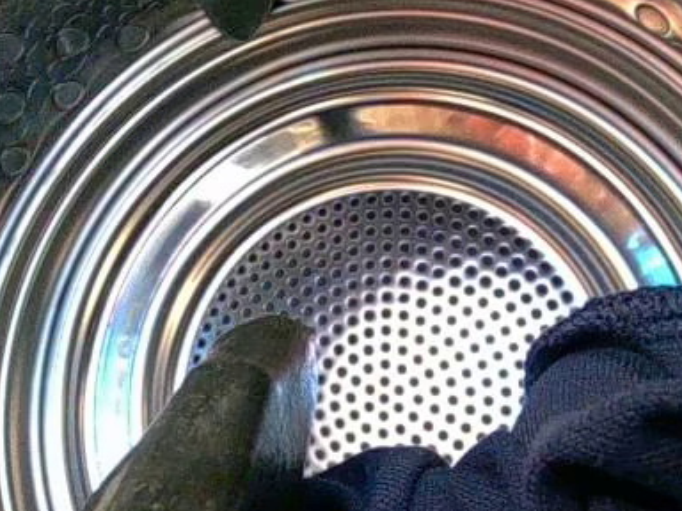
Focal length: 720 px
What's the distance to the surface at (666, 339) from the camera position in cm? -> around 6.9 centimeters
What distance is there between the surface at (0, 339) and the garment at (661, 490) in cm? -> around 48.7 centimeters
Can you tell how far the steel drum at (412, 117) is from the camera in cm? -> around 50.5 centimeters
